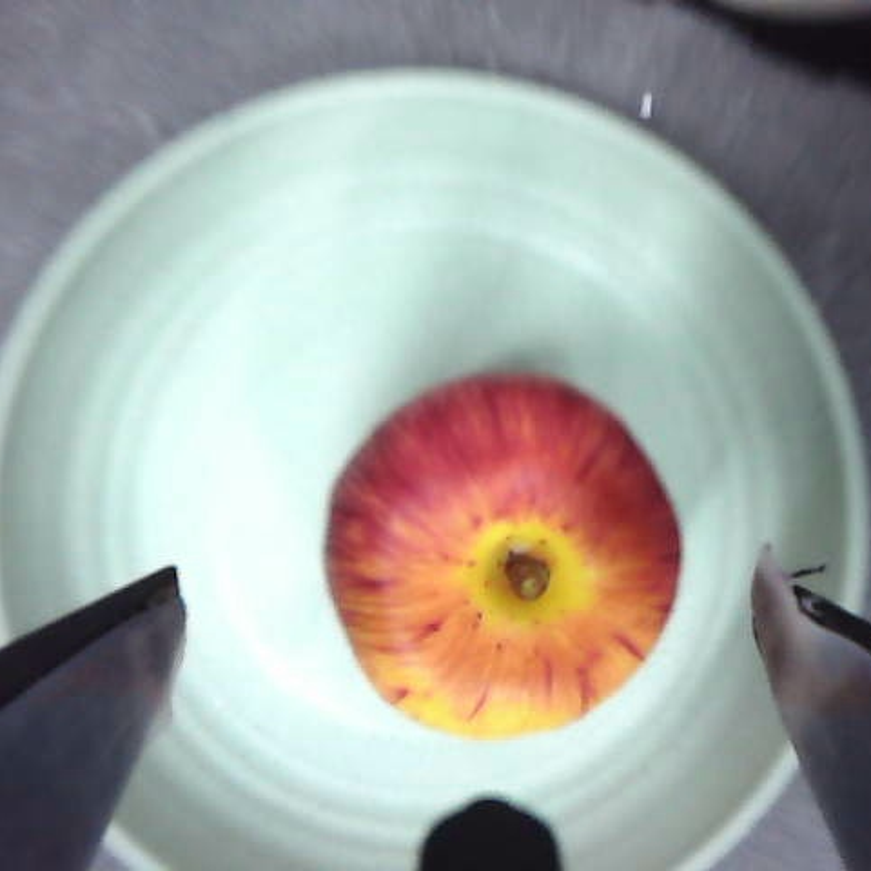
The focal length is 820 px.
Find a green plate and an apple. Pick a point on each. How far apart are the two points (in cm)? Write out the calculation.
Green plate: at (245, 327), depth ≈ 20.9 cm
Apple: at (507, 554), depth ≈ 14.5 cm
Offset in the image plane ≈ 8.1 cm
Depth offset = 20.9 − 14.5 = 6.4 cm
Total distance = √(offset in the image plane² + depth offset²) = √(8.1² + 6.4²) = 10.3 cm
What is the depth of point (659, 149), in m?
0.191
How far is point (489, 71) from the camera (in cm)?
21.7
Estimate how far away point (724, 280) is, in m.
0.207
